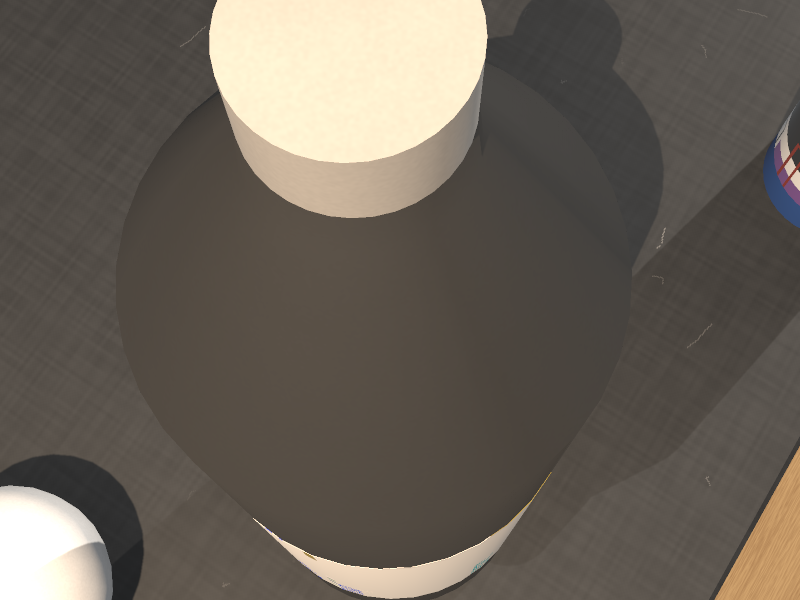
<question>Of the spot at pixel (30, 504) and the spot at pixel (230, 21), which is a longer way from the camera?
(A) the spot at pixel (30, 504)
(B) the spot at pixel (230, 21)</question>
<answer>(A)</answer>
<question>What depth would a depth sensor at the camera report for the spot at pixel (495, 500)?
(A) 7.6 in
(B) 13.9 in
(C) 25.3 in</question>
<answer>(A)</answer>
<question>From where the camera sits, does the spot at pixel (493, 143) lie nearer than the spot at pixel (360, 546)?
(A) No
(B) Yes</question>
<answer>(B)</answer>
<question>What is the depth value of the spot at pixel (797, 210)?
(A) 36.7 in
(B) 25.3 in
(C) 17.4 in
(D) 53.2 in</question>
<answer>(C)</answer>
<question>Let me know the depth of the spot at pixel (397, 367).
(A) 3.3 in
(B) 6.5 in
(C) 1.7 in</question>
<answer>(B)</answer>
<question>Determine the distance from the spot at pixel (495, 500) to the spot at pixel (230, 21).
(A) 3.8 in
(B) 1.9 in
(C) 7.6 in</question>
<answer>(A)</answer>
